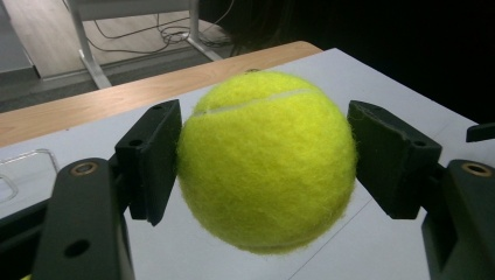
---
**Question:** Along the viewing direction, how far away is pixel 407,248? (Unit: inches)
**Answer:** 10.7

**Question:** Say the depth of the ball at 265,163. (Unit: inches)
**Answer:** 3.0

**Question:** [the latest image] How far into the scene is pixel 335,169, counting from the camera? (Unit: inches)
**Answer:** 3.2

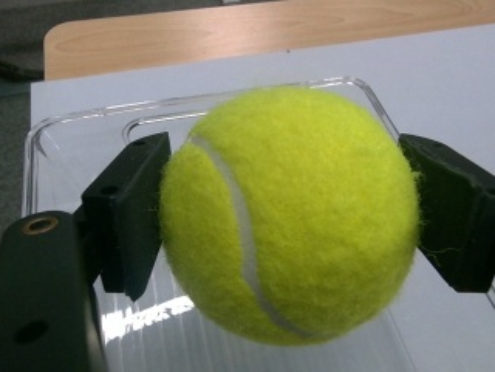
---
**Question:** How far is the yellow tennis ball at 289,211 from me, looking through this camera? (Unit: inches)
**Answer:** 2.8

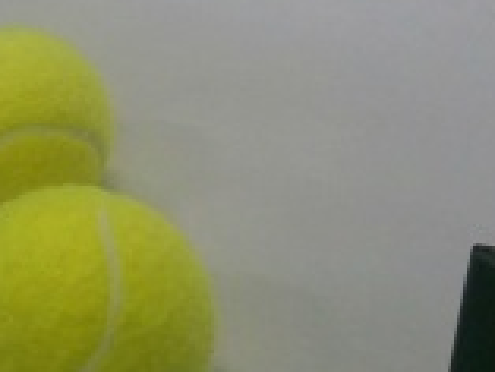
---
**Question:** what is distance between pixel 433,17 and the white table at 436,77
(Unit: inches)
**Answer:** 1.9

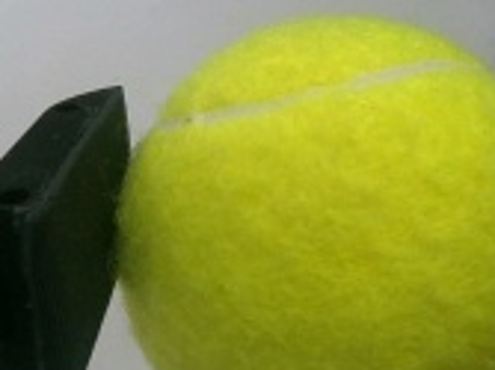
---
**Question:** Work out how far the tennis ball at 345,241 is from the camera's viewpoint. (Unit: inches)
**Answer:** 2.9

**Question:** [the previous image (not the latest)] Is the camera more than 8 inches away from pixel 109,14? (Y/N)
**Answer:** Y

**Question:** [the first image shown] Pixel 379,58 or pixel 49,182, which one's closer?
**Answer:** pixel 49,182

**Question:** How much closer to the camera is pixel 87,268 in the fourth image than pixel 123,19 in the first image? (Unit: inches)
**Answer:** 85.9

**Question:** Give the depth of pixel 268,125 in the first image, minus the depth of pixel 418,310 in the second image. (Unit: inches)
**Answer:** -4.2

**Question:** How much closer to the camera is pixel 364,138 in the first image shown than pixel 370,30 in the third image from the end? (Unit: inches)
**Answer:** 10.0

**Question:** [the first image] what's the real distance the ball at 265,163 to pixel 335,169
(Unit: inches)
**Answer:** 0.9

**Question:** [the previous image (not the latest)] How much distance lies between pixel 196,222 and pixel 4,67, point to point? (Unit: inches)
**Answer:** 3.2

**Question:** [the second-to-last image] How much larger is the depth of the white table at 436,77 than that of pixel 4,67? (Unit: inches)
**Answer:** 3.4

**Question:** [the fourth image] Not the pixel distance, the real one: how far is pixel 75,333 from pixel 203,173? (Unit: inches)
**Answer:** 1.1

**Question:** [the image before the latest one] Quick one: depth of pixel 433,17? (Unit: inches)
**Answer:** 12.7

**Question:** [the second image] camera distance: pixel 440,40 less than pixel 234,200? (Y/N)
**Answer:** N

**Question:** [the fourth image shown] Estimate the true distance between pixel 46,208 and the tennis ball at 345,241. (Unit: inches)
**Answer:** 1.4

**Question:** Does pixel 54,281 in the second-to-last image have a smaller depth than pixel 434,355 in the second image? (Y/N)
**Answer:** Y

